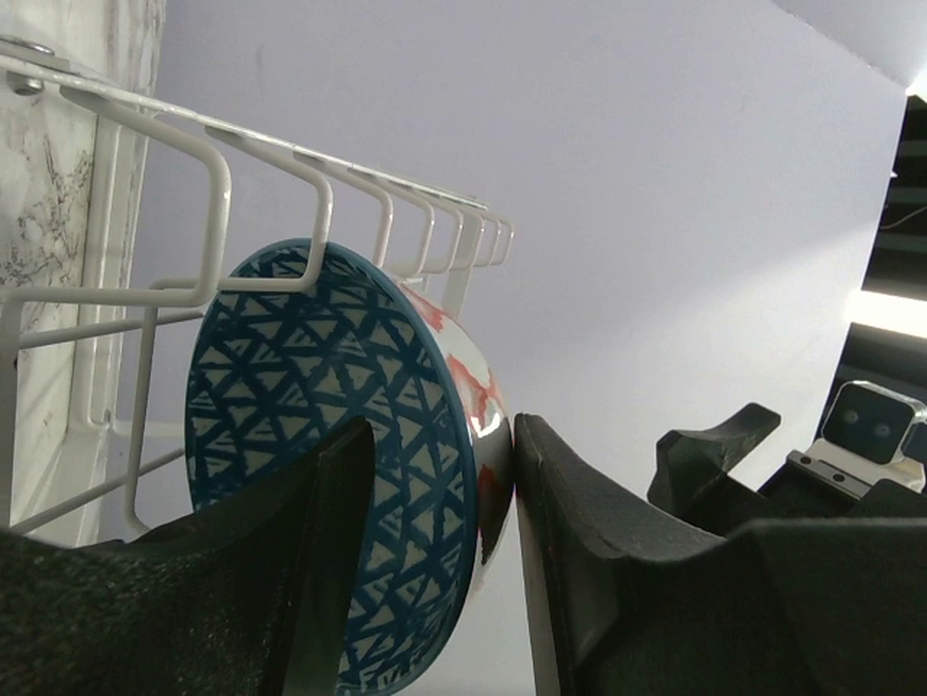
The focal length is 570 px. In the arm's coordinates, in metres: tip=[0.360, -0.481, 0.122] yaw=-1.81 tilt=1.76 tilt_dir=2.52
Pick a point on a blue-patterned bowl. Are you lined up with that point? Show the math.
Blue-patterned bowl: pixel (287, 366)
Going straight down, the gripper lands: left of the image
Error right in the image ≈ -0.039 m (measured in the arm's xy plane; from this camera angle, the point appears right of the landing spot)
Error up in the image ≈ -0.021 m
Image right, in the arm's axes = (cos(yaw), sin(yaw)) = (cos(-1.81), sin(-1.81)) = (-0.237, -0.972)
Image up, in the arm's axes = (-sin(yaw), cos(yaw)) = (0.972, -0.237)
Move = error right × image right + error up × image up = -0.039 × (-0.237, -0.972) + (-0.021) × (0.972, -0.237) = (-0.011, 0.043) m
New position = tip + move = (0.360, -0.481) + (-0.011, 0.043) = (0.349, -0.438) m
Distance to move = √((-0.011)² + 0.043²) = 0.044 m
Lined up (within 0.02 m)? 0.044 ≥ 0.02, so no
